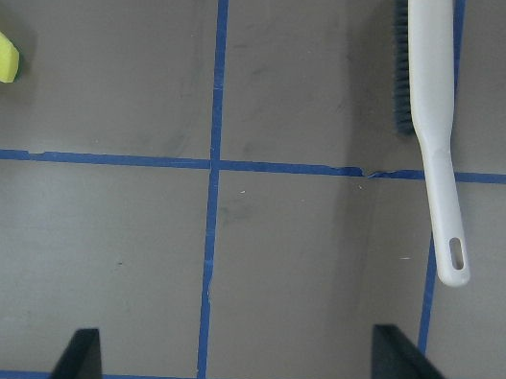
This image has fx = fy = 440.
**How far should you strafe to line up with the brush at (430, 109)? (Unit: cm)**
right 19.4 cm

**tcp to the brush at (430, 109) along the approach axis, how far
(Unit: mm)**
approx. 249 mm

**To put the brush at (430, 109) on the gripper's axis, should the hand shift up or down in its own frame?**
up

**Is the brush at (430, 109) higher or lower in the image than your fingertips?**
higher

